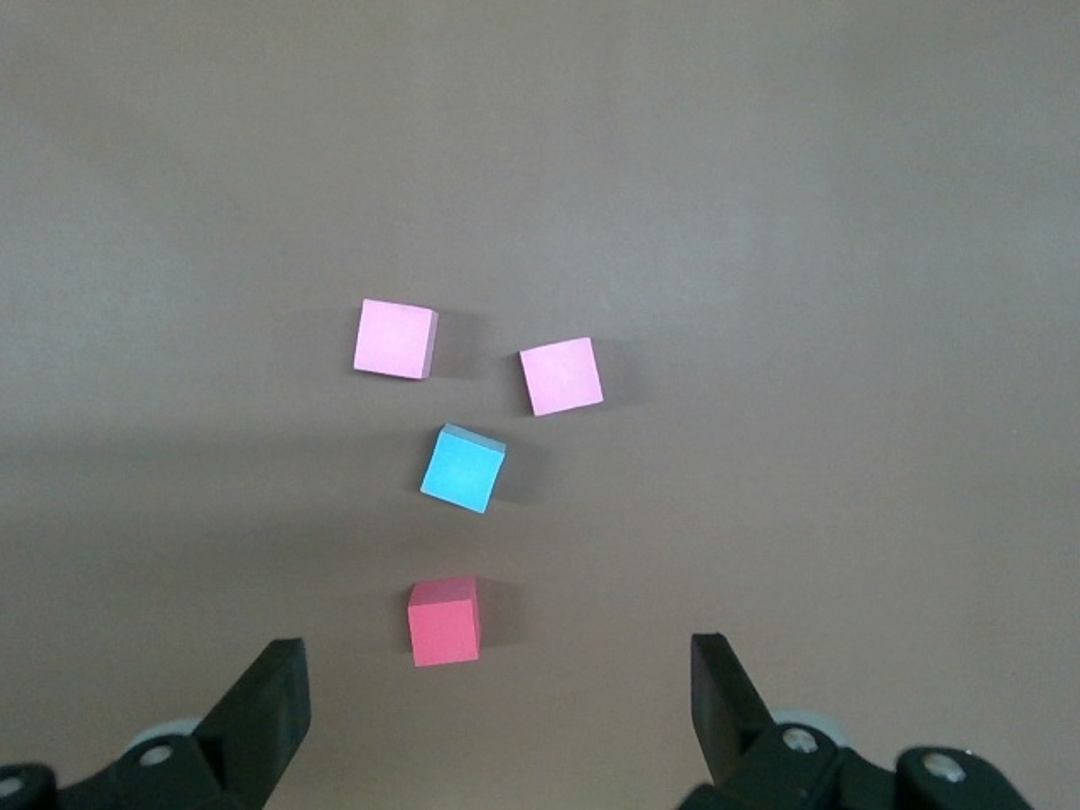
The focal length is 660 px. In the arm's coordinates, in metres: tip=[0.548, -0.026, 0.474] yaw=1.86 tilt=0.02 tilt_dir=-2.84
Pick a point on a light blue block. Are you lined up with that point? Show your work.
Light blue block: at (466, 459)
Spot straight below the gripper: (528, 422)
Offset right in the picture ≈ -0.055 m
Offset up in the picture ≈ -0.026 m
Picture right, in the arm's axes = (cos(yaw), sin(yaw)) = (cos(1.86), sin(1.86)) = (-0.285, 0.958)
Picture up, in the arm's axes = (-sin(yaw), cos(yaw)) = (-0.958, -0.285)
Move = offset right * picture right + offset up * picture up = -0.055 * (-0.285, 0.958) + (-0.026) * (-0.958, -0.285) = (0.041, -0.045) m
Target = tip + move = (0.548, -0.026) + (0.041, -0.045) = (0.589, -0.071) m
Length of the move = sqrt(0.041^2 + (-0.045)^2) = 0.061 m
Lined up (within 0.02 m)? 0.061 >= 0.02, so no
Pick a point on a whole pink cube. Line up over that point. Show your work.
Whole pink cube: at (561, 370)
Spot straight below the gripper: (528, 422)
Offset right in the picture ≈ 0.030 m
Offset up in the picture ≈ 0.053 m
Picture right, in the arm's axes = (cos(yaw), sin(yaw)) = (cos(1.86), sin(1.86)) = (-0.285, 0.958)
Picture up, in the arm's axes = (-sin(yaw), cos(yaw)) = (-0.958, -0.285)
Move = offset right * picture right + offset up * picture up = 0.030 * (-0.285, 0.958) + 0.053 * (-0.958, -0.285) = (-0.059, 0.014) m
Target = tip + move = (0.548, -0.026) + (-0.059, 0.014) = (0.489, -0.012) m
Length of the move = sqrt((-0.059)^2 + 0.014^2) = 0.061 m
Already lined up (within 0.02 m)? 0.061 >= 0.02, so no
